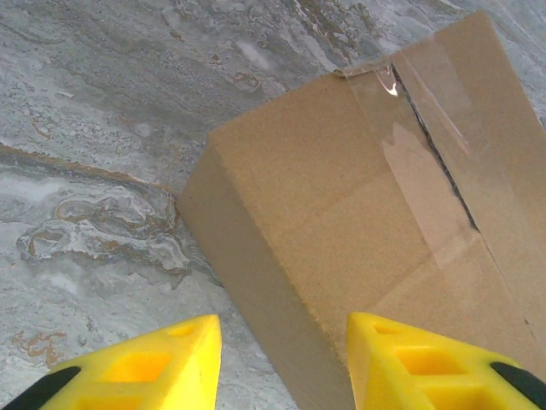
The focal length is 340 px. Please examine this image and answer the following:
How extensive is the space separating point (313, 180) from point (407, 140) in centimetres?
3.9

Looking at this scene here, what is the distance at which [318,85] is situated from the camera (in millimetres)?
103

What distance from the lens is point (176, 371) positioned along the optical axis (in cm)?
6.1

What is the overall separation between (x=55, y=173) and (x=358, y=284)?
211 mm

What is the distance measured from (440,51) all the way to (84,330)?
0.248 metres

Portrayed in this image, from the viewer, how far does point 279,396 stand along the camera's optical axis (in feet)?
0.837

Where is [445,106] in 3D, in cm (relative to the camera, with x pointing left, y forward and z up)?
(-6.3, 12.4, 3.7)

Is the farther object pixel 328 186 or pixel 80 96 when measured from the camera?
pixel 80 96

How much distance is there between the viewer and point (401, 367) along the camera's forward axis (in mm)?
61

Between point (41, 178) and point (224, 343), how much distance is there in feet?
0.550

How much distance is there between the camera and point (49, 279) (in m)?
0.210

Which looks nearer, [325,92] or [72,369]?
[72,369]

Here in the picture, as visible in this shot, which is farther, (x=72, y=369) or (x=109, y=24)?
(x=109, y=24)

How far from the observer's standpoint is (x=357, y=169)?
0.345ft

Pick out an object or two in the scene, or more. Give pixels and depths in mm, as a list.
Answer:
- bare marbled tabletop (102, 128): 233 mm

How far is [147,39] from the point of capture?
0.252 m

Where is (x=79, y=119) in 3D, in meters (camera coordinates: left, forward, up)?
(0.136, 0.228, 0.059)

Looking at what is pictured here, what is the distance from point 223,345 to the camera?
245 mm
